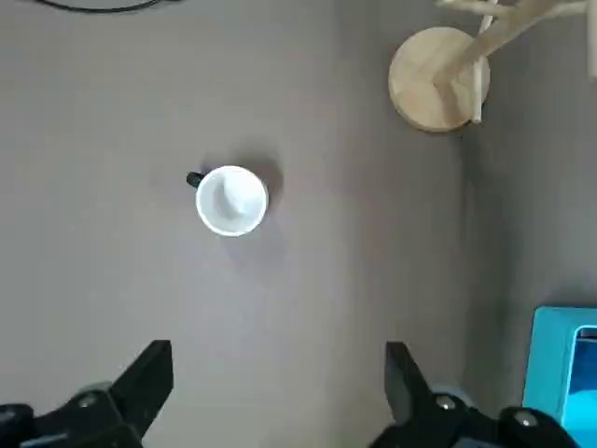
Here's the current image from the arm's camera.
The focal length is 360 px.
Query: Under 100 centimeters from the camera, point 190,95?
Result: yep
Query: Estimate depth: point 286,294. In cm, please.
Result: 60.0 centimeters
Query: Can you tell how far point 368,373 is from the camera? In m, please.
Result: 0.617 meters
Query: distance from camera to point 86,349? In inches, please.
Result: 24.2 inches
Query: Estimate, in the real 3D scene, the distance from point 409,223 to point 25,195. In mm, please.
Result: 623 millimeters
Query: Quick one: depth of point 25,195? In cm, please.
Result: 58.2 centimeters
